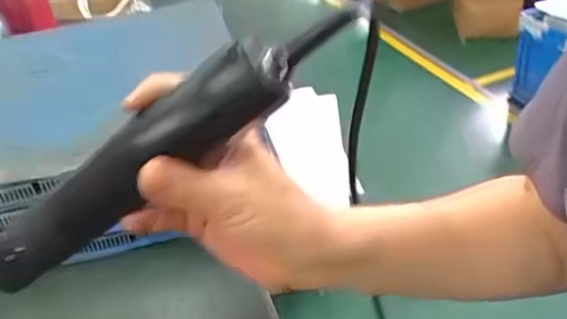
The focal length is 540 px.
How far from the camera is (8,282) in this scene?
29.2 cm

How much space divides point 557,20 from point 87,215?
1840mm

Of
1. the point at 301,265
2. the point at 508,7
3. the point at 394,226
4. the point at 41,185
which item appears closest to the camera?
the point at 301,265

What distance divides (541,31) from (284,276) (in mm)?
1760

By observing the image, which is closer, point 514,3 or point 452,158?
point 452,158

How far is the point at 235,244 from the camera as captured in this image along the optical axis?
274 millimetres

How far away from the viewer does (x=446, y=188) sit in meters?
2.16

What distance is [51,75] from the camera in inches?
20.46

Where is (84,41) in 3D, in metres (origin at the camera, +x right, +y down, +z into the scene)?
(-0.195, -0.115, 0.531)

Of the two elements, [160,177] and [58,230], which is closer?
[160,177]

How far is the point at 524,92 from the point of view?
1.85m

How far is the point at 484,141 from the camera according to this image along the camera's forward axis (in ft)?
7.05

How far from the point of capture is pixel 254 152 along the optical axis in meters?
0.28

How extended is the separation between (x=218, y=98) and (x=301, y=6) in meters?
2.73

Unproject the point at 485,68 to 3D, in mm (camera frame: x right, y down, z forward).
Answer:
(867, -390, 2366)

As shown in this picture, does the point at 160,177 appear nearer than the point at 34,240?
Yes

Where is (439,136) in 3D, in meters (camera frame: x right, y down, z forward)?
(0.593, -0.087, 2.089)

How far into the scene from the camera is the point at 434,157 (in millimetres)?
2113

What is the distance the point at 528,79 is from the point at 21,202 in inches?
70.57

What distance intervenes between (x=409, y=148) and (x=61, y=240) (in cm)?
188.4

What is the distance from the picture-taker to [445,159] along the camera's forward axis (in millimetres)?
2125

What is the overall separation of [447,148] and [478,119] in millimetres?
160

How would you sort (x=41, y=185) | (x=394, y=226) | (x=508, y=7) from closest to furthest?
(x=394, y=226)
(x=41, y=185)
(x=508, y=7)
